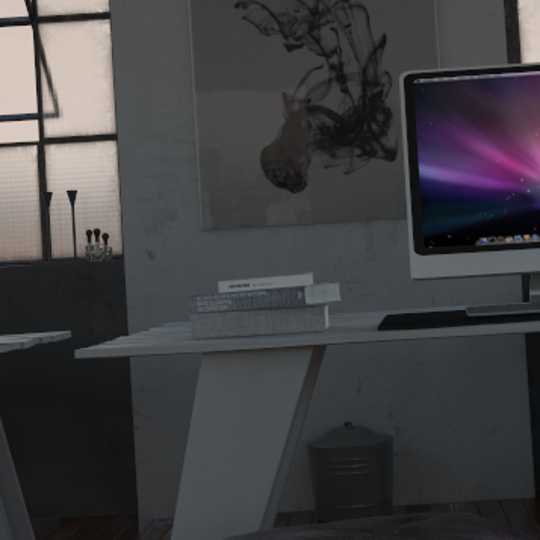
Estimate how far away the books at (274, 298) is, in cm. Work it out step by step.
Edges: (190, 306), (339, 293)
Actual size ≈ 31.0 cm
Apparent size = √((339 − 190)² + (306 − 293)²) = 150 px
Focal length ≈ 1340 px
Distance = focal length × actual size ÷ apparent size = 1340 × 31.0 ÷ 150 = 276.9 cm
